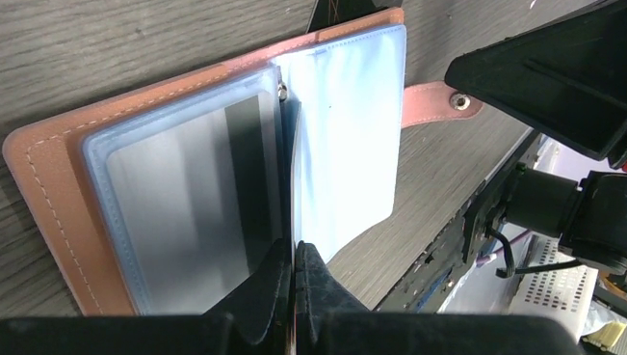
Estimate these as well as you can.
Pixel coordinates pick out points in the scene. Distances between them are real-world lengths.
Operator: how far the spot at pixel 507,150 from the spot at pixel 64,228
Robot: 0.438 m
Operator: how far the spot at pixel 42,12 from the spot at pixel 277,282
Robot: 0.077 m
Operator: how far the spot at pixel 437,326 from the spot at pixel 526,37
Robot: 0.193 m
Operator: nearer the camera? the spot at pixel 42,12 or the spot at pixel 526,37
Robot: the spot at pixel 42,12
